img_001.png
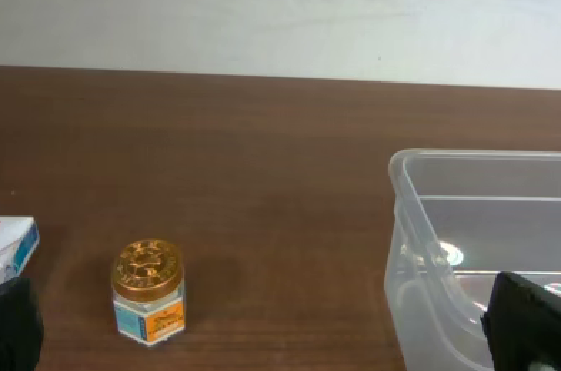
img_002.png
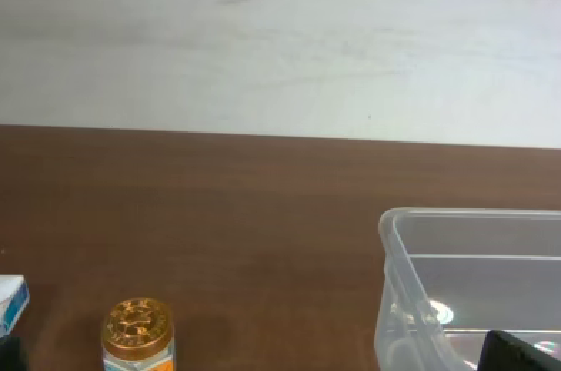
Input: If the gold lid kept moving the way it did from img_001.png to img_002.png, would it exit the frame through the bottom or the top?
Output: the bottom
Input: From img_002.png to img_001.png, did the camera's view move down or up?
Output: down
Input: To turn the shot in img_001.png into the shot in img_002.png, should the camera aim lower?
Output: no
